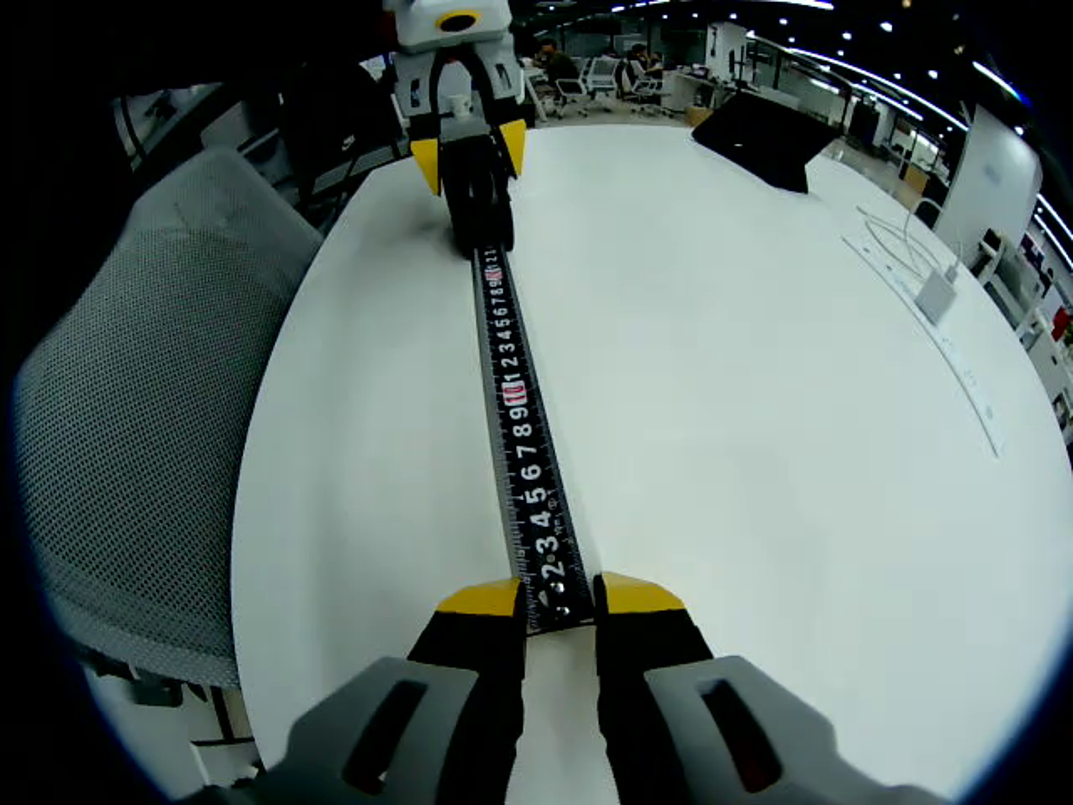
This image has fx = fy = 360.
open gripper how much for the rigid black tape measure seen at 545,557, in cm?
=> 2.6 cm
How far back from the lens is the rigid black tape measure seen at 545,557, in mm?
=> 121 mm
